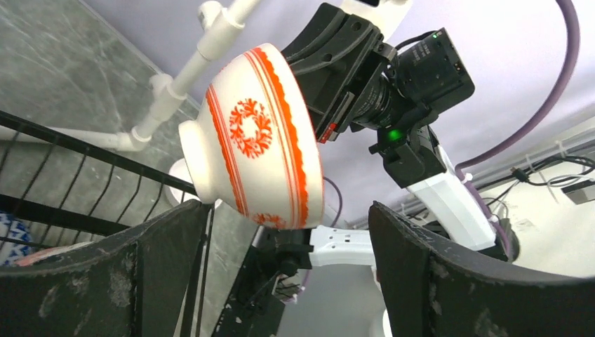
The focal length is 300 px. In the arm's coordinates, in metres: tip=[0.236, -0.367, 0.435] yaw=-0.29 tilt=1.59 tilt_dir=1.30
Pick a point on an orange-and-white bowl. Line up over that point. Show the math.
Orange-and-white bowl: pixel (248, 136)
Where the gripper would land: (284, 206)
Error right in the picture ≈ -0.029 m
Error up in the picture ≈ 0.021 m
Picture right, in the arm's axes = (cos(yaw), sin(yaw)) = (cos(-0.29), sin(-0.29)) = (0.958, -0.286)
Picture up, in the arm's axes = (-sin(yaw), cos(yaw)) = (0.286, 0.958)
Move = error right · picture right + error up · picture up = -0.029 · (0.958, -0.286) + 0.021 · (0.286, 0.958) = (-0.022, 0.028) m
Target = tip + move = (0.236, -0.367) + (-0.022, 0.028) = (0.214, -0.339) m
Distance to move = √((-0.022)² + 0.028²) = 0.036 m
Lined up before moving (within 0.02 m)? 0.036 ≥ 0.02, so no
